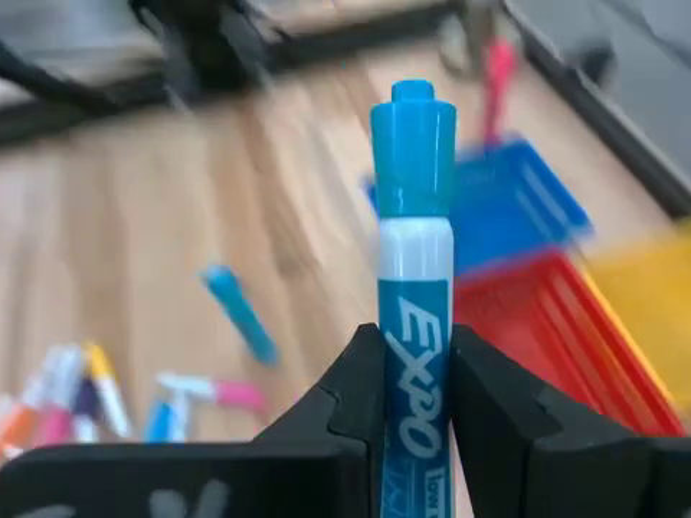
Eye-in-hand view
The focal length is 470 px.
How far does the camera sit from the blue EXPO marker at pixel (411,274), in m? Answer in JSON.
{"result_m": 0.092}
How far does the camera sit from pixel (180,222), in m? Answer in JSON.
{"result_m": 0.470}
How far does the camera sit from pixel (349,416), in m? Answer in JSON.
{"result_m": 0.065}
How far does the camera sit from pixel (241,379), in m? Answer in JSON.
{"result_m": 0.370}
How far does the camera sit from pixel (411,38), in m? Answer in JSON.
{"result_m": 0.596}
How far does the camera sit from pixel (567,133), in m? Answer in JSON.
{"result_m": 0.485}
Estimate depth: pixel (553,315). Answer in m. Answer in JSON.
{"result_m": 0.358}
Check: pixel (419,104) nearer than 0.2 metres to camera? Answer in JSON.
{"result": true}
